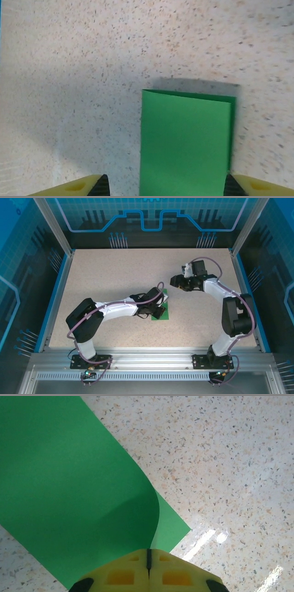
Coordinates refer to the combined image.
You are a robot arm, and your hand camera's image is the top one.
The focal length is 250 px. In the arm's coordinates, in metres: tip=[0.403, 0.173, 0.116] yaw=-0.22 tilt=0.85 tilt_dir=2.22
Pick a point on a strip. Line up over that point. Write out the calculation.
Strip: pixel (184, 161)
Going straight down, the gripper lands at: (265, 149)
Error right in the picture ~ -0.066 m
Error up in the picture ~ -0.016 m
Picture right, in the arm's axes = (cos(yaw), sin(yaw)) = (cos(-0.22), sin(-0.22)) = (0.976, -0.218)
Picture up, in the arm's axes = (-sin(yaw), cos(yaw)) = (0.218, 0.976)
Move = error right * picture right + error up * picture up = -0.066 * (0.976, -0.218) + (-0.016) * (0.218, 0.976) = (-0.068, -0.001) m
Target = tip + move = (0.403, 0.173) + (-0.068, -0.001) = (0.335, 0.172) m
Length of the move = sqrt((-0.068)**2 + (-0.001)**2) = 0.068 m
Already lined up (within 0.02 m)? 0.068 >= 0.02, so no
